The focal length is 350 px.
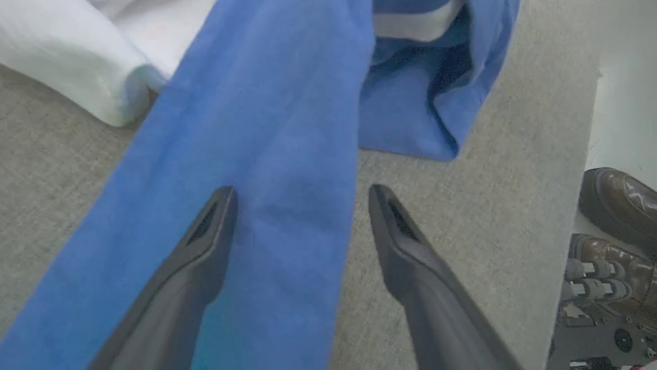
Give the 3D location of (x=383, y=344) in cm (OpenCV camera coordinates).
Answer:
(1.9, 5.6, 12.5)

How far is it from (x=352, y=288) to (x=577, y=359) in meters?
0.53

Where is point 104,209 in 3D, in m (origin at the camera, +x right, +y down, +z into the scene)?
(-0.073, 0.008, 0.105)

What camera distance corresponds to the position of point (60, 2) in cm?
10.6

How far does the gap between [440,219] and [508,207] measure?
40 millimetres

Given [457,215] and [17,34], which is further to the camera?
[457,215]

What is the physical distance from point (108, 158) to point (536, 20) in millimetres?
266

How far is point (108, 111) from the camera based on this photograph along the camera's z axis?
0.12 m

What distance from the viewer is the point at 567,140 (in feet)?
0.67

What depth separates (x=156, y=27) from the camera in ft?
0.45

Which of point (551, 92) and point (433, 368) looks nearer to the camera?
point (433, 368)

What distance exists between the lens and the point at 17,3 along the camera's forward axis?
10.2cm

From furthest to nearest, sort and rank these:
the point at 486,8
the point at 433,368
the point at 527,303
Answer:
1. the point at 527,303
2. the point at 486,8
3. the point at 433,368

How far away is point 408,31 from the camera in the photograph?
13.5cm

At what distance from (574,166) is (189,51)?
0.20 meters

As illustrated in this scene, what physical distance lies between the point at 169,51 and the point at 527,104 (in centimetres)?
18.9

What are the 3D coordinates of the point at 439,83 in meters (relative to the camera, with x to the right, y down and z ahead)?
(0.051, -0.048, 0.166)

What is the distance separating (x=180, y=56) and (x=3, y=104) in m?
0.07

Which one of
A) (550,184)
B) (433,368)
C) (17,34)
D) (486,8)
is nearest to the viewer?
(433,368)

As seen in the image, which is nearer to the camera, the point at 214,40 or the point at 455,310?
the point at 455,310

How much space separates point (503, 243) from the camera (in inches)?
6.35

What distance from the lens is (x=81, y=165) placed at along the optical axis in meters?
0.11

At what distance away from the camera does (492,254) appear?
0.16 metres
